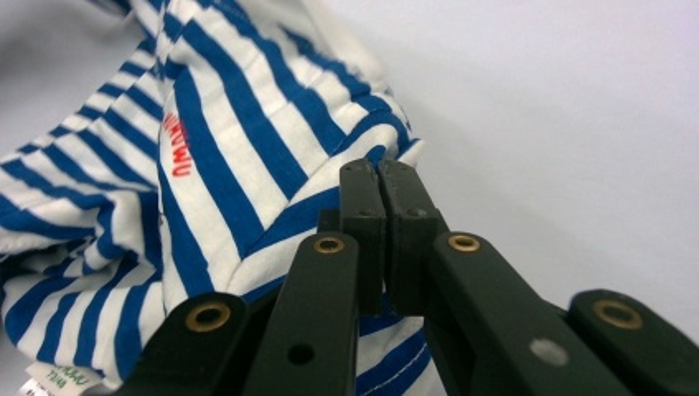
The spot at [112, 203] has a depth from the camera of 0.15 m.
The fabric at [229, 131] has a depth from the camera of 0.15 m.
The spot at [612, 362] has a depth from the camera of 0.05 m.
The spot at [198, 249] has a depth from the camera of 0.12 m.
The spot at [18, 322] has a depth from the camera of 0.14 m.
